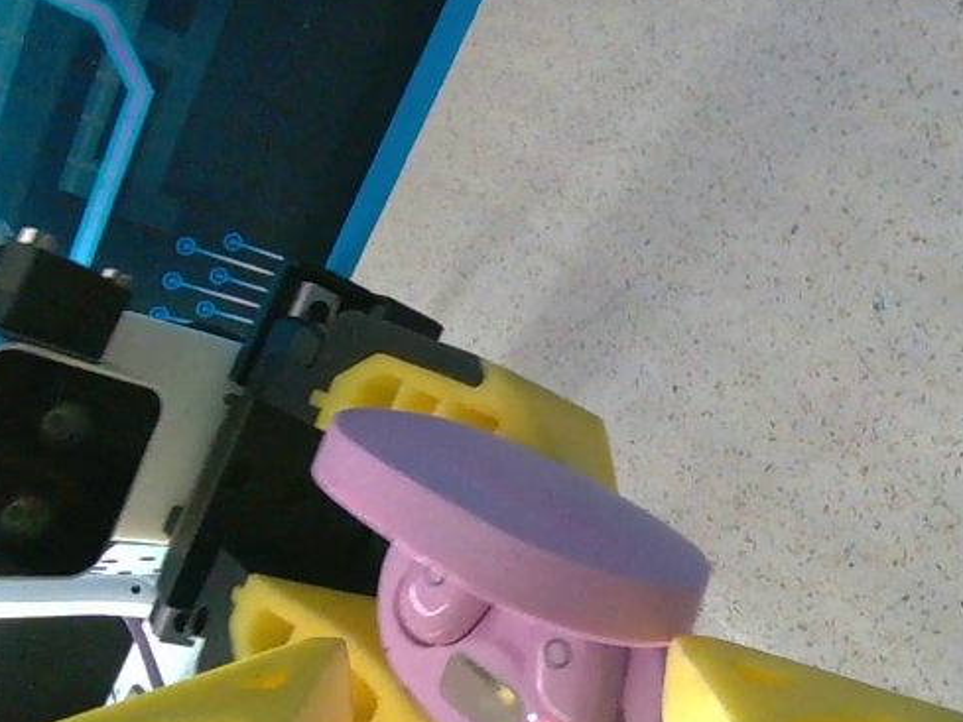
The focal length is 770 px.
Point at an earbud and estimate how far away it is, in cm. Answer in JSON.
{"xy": [438, 612], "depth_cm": 12.7}
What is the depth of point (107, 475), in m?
0.147
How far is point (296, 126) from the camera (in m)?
0.713
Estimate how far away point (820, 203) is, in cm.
39.2
